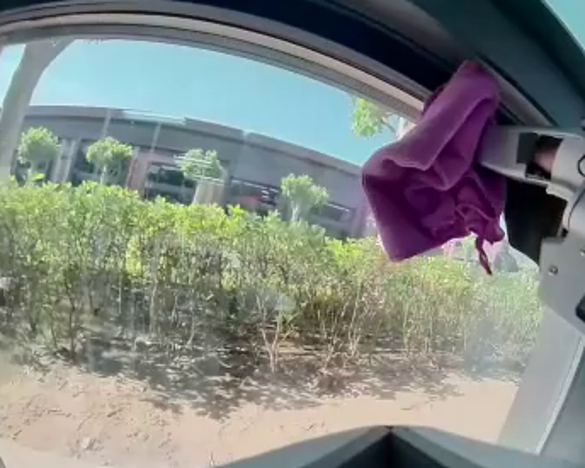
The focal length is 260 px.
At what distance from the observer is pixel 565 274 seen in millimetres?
89

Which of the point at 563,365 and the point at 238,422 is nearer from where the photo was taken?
the point at 563,365

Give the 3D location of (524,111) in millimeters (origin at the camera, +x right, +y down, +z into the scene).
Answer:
(190, -126, 167)

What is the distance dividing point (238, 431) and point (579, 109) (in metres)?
1.053

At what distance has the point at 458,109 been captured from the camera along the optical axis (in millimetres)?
139

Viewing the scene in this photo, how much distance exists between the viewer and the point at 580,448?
0.154m

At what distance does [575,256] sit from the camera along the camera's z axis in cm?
8.3

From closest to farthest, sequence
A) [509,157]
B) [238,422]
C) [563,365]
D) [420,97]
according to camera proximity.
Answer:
1. [509,157]
2. [420,97]
3. [563,365]
4. [238,422]

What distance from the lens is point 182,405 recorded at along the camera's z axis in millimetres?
813

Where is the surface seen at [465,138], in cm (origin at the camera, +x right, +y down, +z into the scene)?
(10.6, -6.9, 14.4)

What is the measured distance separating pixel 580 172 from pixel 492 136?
0.208 ft

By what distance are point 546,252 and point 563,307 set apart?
35 millimetres

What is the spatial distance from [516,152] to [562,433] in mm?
546

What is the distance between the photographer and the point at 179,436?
0.657 metres

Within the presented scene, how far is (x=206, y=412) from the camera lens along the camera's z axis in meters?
0.789

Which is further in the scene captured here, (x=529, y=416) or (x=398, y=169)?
(x=529, y=416)

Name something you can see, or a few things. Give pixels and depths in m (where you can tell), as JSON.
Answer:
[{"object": "cloth", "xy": [436, 177], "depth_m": 0.154}, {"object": "pane", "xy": [177, 251]}]

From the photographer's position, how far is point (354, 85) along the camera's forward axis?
20.5cm
